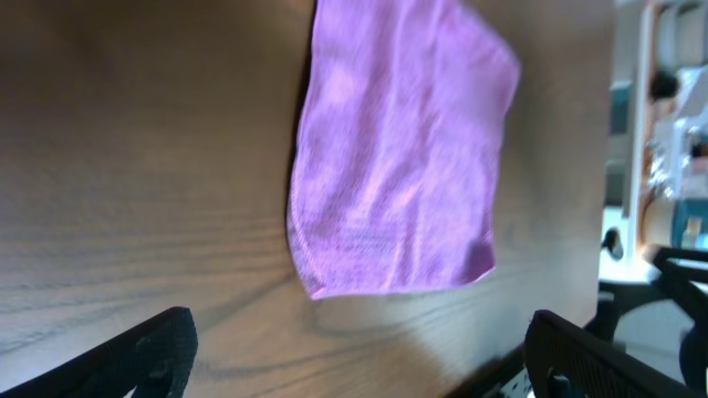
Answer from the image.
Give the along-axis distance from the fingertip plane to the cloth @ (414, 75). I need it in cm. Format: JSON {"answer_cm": 28.2}
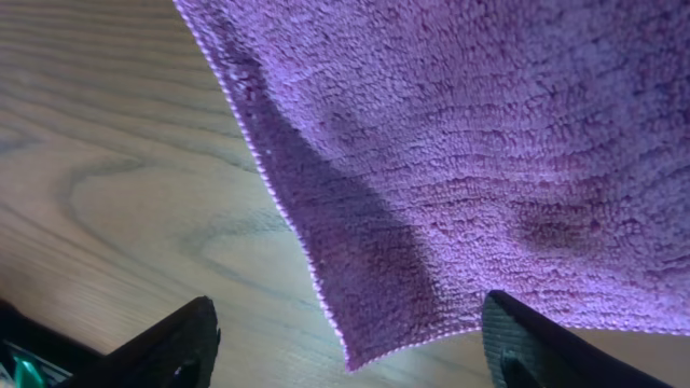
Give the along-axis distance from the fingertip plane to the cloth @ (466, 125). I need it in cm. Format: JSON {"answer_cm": 2.5}
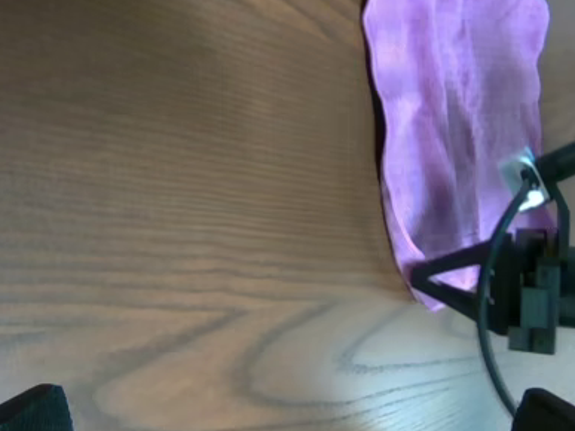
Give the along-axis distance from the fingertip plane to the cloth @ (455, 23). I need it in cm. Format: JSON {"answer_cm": 38.3}
